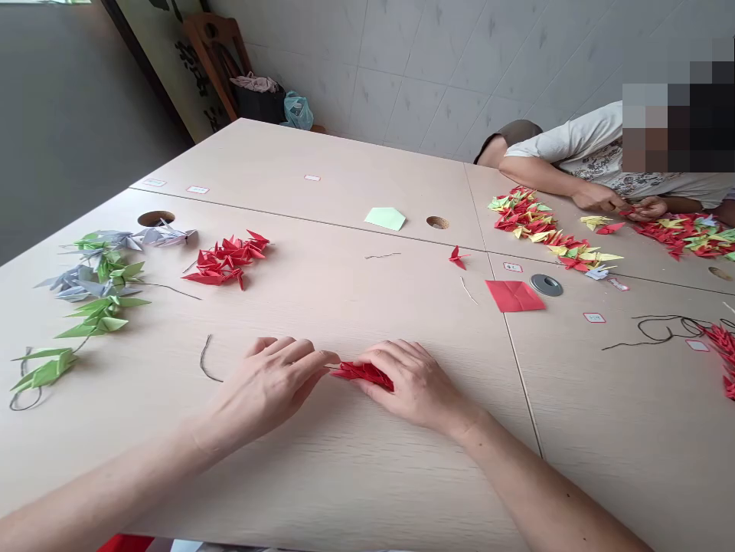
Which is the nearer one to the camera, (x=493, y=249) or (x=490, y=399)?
(x=490, y=399)

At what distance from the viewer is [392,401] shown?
0.823ft

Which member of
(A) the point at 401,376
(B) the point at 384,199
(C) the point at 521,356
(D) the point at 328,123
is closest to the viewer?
(A) the point at 401,376

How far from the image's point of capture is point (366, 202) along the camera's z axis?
0.547 meters

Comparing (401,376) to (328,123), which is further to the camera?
(328,123)

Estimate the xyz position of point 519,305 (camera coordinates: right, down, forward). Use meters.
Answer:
(0.261, 0.066, 0.427)

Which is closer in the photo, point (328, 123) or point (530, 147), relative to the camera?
point (530, 147)

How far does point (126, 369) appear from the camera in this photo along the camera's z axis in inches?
10.36

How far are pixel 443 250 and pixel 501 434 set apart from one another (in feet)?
1.222

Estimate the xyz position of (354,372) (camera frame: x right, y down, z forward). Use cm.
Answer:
(-1.6, 15.0, 28.3)

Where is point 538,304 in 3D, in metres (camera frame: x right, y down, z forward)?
(0.299, 0.065, 0.436)

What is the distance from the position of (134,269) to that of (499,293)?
0.578 metres

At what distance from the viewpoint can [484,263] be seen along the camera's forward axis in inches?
19.25

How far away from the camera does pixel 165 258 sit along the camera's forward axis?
1.192 feet

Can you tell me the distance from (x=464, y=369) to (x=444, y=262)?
0.244 meters

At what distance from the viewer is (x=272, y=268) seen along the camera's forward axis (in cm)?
38.2

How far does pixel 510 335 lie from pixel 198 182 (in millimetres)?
700

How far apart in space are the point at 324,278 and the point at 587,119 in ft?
2.999

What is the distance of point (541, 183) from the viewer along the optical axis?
741 mm

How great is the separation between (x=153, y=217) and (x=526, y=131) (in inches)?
40.95

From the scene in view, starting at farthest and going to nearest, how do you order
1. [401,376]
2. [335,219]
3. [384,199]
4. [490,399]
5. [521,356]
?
[384,199], [335,219], [521,356], [490,399], [401,376]

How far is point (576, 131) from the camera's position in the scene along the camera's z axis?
69.0 cm

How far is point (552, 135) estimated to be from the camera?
27.96 inches
